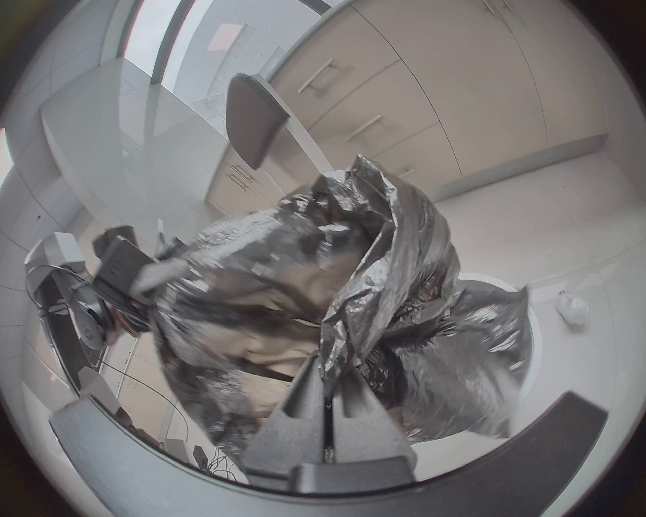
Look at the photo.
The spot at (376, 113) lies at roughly 43.8 centimeters from the camera.
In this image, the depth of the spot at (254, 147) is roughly 48.1 centimeters.
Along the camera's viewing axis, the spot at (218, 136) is 111.7 centimeters out.
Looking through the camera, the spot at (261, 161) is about 56.6 centimeters away.
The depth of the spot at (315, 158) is 40.2 centimeters.
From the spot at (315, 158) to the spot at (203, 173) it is 108.7 centimeters.
